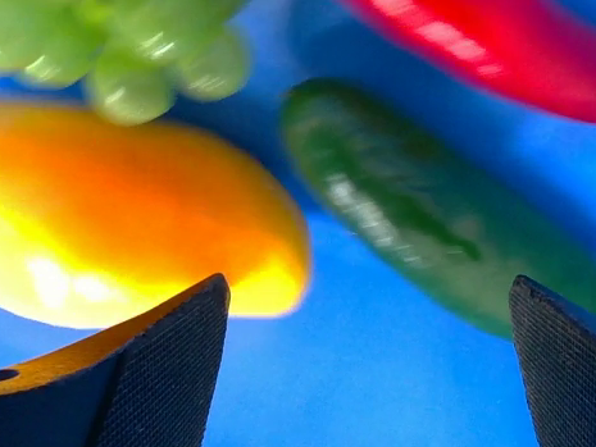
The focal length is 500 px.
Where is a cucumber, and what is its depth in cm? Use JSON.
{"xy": [449, 226], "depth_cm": 14.8}
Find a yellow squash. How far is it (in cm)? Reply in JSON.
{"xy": [87, 218], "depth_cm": 13.0}
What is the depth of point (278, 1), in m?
0.126
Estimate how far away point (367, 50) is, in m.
0.136
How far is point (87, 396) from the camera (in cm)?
7.7
